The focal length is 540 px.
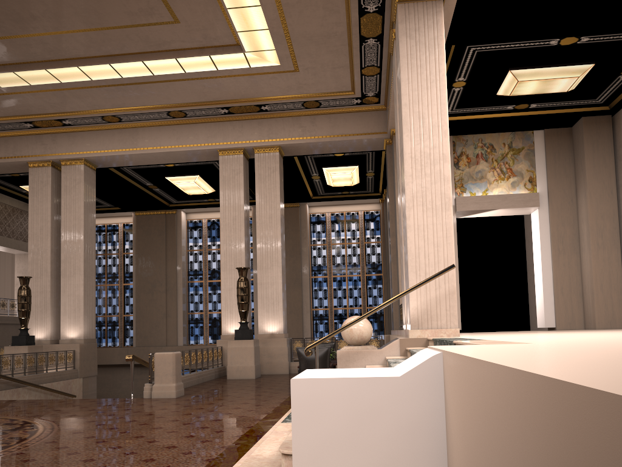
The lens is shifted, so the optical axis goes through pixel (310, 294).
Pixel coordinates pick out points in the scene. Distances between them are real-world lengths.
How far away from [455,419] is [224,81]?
12.3 metres

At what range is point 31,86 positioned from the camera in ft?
43.1

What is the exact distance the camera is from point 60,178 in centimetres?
1627

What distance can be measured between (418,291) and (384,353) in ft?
3.49

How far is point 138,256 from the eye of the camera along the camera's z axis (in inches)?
880

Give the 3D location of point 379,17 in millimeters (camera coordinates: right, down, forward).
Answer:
(1345, -5449, 10536)

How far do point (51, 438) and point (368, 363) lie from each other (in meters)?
4.33

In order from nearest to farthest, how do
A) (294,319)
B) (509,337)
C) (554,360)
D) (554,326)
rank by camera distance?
(554,360), (509,337), (554,326), (294,319)

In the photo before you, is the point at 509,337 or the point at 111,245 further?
the point at 111,245

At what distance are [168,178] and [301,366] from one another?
10951 millimetres

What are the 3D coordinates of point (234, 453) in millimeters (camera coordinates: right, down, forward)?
(-701, 1461, 4924)

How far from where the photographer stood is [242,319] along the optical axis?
13522mm

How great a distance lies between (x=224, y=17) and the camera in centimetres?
1075

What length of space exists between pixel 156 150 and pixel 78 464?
1224 cm

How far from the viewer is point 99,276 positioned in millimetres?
23178

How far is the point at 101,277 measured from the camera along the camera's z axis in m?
23.2

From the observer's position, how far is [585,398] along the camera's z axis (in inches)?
43.1

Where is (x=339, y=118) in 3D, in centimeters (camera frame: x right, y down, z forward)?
(80, -488, 1479)

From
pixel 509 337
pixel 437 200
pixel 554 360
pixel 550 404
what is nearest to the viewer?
pixel 550 404

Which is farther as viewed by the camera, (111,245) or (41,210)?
(111,245)

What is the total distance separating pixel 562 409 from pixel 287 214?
20926 mm

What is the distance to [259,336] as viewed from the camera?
48.5 feet

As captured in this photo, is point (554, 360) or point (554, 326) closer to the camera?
point (554, 360)
